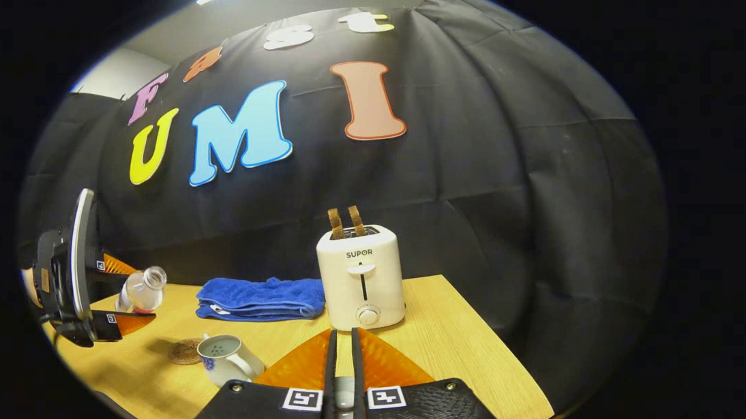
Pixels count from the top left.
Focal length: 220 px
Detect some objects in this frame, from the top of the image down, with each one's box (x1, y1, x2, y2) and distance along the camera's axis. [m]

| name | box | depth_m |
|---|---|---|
| blue letter M | [190, 80, 293, 187] | 0.483 |
| white toaster | [316, 225, 406, 331] | 0.291 |
| blue towel | [196, 277, 325, 322] | 0.409 |
| white mug | [197, 333, 265, 387] | 0.165 |
| brown coaster | [168, 339, 201, 365] | 0.232 |

